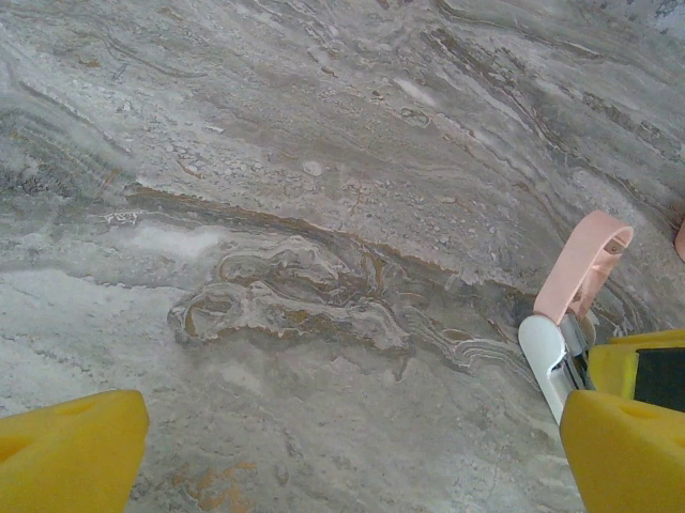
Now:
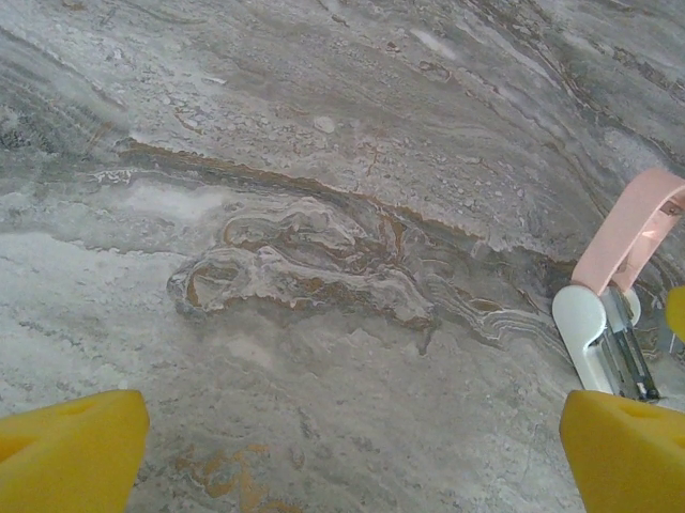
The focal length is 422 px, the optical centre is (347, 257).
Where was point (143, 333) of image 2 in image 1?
[146, 361]
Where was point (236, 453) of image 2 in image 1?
[226, 470]
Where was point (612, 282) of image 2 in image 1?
[571, 311]
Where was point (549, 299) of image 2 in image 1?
[516, 329]
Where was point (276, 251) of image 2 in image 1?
[266, 286]
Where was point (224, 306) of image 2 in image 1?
[218, 336]
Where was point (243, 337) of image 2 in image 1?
[235, 364]
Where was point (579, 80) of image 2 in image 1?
[550, 123]
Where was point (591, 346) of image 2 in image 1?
[554, 370]
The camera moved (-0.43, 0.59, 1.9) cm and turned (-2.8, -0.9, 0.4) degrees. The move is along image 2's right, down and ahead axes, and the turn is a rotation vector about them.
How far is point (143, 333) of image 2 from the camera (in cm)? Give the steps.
In image 1: (146, 361)
Lens distortion: small
Corrected for the turn = (146, 361) rotated by (2.8, 0.9, -0.4) degrees = (157, 340)
Shift in x = 157 - 143 = 14 px
Pixels from centre = 157 - 347 = -190 px
Depth = (focal length × move right - pixels from centre × move ahead) / shift = (422 × (-0.43) - (-190) × 1.9) / 14 = (-181.46 - (-361)) / 14 = 179.54 / 14 = 12.8 cm
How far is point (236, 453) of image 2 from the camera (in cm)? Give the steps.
In image 1: (226, 470)
Lens distortion: small
Corrected for the turn = (226, 470) rotated by (2.8, 0.9, -0.4) degrees = (237, 445)
Shift in y = 445 - 453 = -8 px, too small to triangulate
Depth ≈ 13.2 cm
